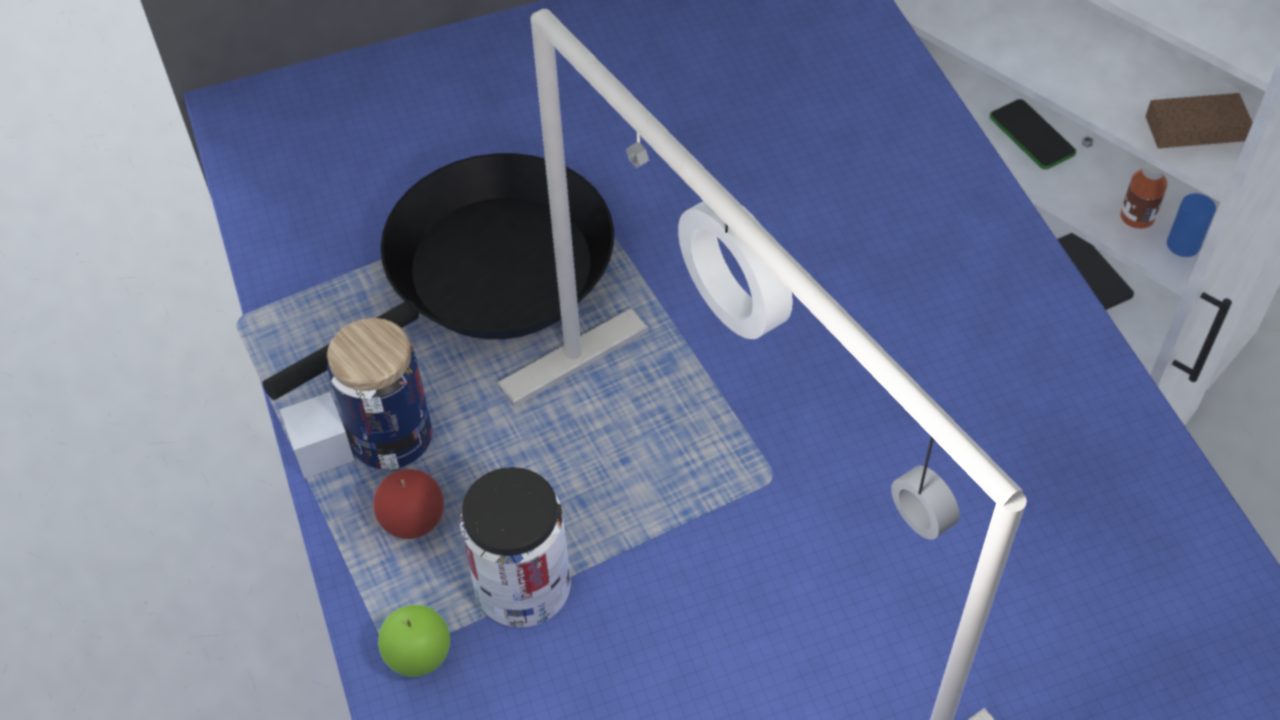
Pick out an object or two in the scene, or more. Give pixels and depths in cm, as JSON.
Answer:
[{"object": "pan", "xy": [481, 253], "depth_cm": 166.5}]

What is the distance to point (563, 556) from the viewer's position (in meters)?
1.367

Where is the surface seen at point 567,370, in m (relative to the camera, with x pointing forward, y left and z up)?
(1.564, 0.072, -0.010)

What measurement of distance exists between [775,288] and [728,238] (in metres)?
0.049

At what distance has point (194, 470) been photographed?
97.22 inches

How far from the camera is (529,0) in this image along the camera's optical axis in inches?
74.66

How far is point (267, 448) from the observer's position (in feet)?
8.171

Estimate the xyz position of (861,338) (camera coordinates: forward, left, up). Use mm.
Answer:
(1025, -143, 14)

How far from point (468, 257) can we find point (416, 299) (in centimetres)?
8.0

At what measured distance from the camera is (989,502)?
58.20 inches

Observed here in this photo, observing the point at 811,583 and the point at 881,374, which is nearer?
the point at 881,374

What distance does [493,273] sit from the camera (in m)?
1.648

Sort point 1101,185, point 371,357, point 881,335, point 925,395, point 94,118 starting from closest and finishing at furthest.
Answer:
1. point 925,395
2. point 371,357
3. point 881,335
4. point 1101,185
5. point 94,118

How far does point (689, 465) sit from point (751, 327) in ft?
1.190

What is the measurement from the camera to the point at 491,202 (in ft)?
5.600

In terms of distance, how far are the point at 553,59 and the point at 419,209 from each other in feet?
1.509

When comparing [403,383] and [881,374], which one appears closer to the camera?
[881,374]

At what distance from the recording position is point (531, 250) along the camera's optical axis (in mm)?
1666
